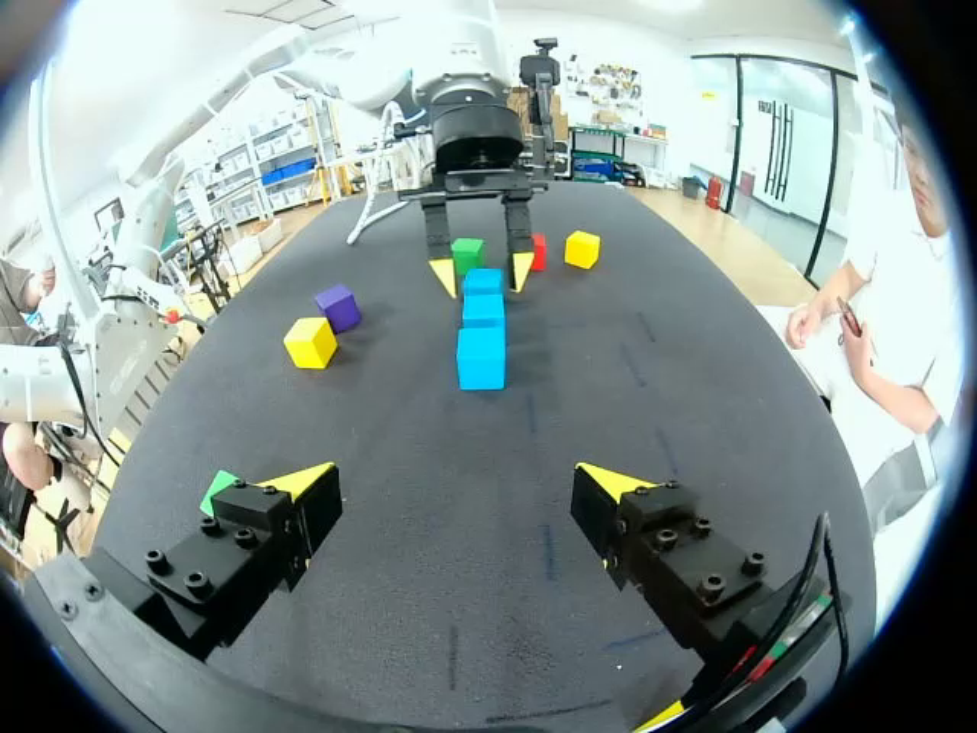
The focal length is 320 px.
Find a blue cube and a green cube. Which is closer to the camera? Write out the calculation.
Blue cube: at (480, 344), depth ≈ 20.6 cm
Green cube: at (466, 251), depth ≈ 31.5 cm
Compare the depths: 20.6 < 31.5
Answer: blue cube
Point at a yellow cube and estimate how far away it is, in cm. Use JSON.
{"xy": [310, 342], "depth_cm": 22.6}
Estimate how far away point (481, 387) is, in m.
0.216
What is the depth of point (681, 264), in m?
0.335
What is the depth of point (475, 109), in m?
0.172
